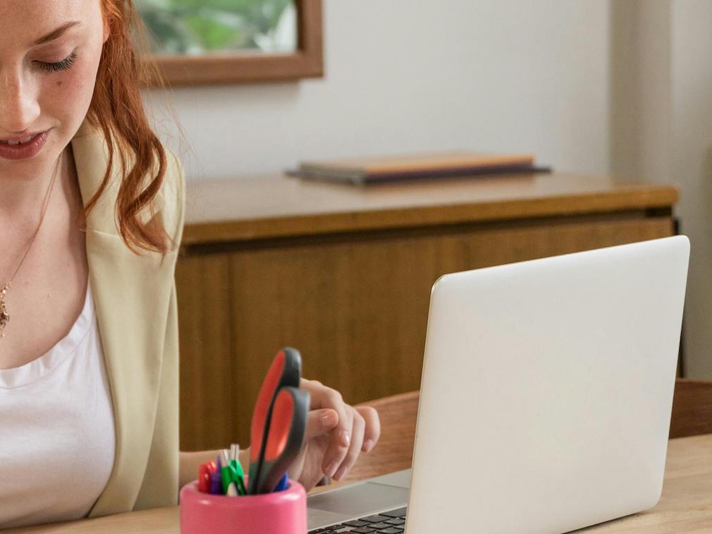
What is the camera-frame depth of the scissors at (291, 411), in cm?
124.9
